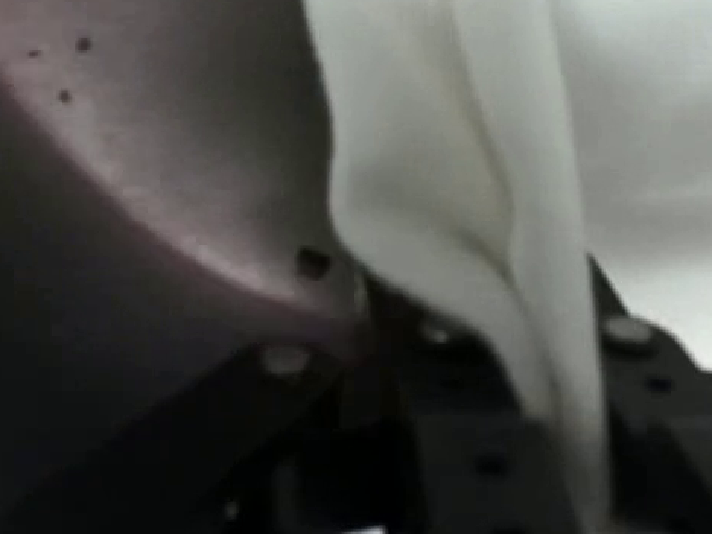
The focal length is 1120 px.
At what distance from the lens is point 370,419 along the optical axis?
125 millimetres

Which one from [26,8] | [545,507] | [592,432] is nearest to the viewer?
[545,507]

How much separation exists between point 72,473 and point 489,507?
0.121 feet

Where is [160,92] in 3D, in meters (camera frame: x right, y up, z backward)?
(-0.036, 0.033, -0.204)

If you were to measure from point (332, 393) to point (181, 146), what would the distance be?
0.325 feet

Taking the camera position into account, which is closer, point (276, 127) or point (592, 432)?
point (592, 432)

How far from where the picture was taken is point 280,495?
12.0 centimetres

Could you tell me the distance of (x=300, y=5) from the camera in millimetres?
200

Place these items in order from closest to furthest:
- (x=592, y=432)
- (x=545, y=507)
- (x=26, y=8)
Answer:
(x=545, y=507) → (x=592, y=432) → (x=26, y=8)

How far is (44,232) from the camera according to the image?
0.663 feet

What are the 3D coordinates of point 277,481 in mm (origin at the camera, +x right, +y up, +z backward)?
(-8, -22, -116)

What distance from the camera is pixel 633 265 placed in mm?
197

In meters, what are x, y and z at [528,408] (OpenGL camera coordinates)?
(0.019, -0.015, -0.126)

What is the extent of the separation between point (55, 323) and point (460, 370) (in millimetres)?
99

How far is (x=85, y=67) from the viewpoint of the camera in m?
0.201

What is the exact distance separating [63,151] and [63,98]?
0.033ft

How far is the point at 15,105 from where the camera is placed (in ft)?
0.657

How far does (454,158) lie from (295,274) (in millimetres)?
84

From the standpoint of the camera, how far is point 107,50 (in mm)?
200

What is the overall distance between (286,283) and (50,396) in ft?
0.169

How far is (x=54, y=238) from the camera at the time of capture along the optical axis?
20.3cm

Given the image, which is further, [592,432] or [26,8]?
[26,8]

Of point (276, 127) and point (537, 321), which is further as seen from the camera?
point (276, 127)
